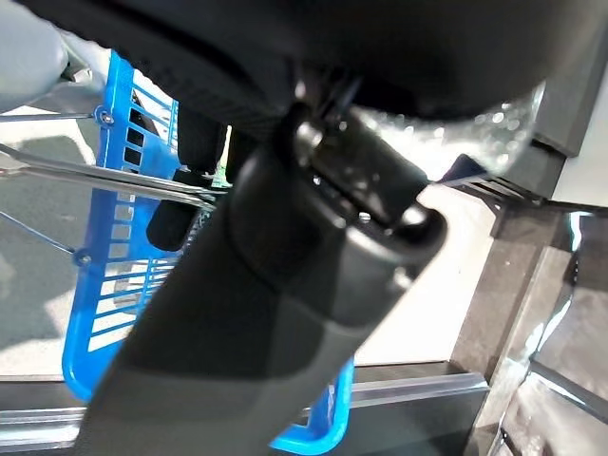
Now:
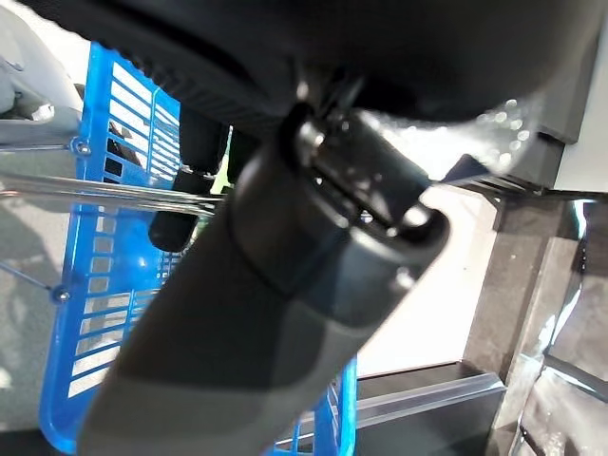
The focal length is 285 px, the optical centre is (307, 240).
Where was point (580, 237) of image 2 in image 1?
[574, 249]
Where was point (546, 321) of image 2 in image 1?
[534, 328]
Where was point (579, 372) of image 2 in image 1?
[562, 379]
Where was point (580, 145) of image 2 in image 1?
[581, 159]
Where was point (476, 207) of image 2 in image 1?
[476, 213]
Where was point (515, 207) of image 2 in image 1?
[514, 216]
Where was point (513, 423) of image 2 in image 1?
[494, 424]
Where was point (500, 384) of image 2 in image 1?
[484, 384]
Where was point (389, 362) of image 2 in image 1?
[379, 354]
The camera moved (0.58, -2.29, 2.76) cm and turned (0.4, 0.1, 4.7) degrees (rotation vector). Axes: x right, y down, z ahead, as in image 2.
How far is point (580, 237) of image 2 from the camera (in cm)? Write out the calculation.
Same point in image 1: (574, 249)
Lens distortion: small
With the camera's turn undone = (574, 249) rotated by (-0.4, -0.1, -4.7) degrees = (573, 229)
Parallax in y = 229 - 237 = -8 px, too small to triangulate
Depth ~ 78.2 cm
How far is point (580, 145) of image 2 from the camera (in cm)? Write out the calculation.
Same point in image 1: (581, 159)
Lens distortion: small
With the camera's turn undone = (581, 159) rotated by (-0.4, -0.1, -4.7) degrees = (572, 139)
Parallax in x = 572 - 580 = -8 px, too small to triangulate
Depth ~ 63.8 cm
